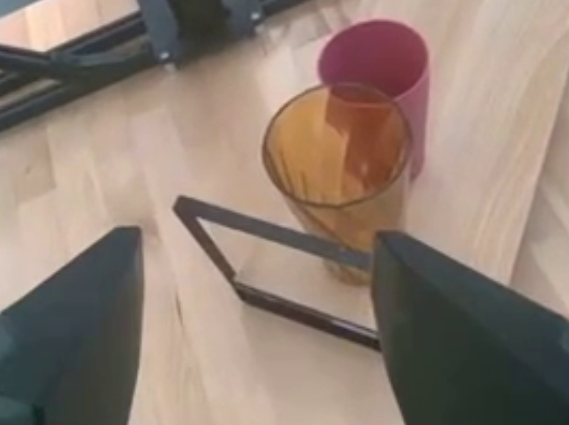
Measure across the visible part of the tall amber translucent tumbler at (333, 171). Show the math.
Real span ≈ 10.4 cm
Opposite edges: (324, 237), (347, 84)
Span in pixels = sqrt((347 - 324)^2 + (237 - 84)^2) = 155 px
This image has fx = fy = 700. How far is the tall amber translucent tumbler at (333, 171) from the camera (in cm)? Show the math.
Depth = focal length * real span / span in pixels = 700 * 10.4 / 155 = 47.0 cm
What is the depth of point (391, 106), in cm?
43.9
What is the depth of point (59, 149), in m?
0.769
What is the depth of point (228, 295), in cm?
61.4
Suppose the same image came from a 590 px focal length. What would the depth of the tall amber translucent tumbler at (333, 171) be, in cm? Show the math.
Depth = focal length * real span / span in pixels = 590 * 10.4 / 155 = 39.6 cm
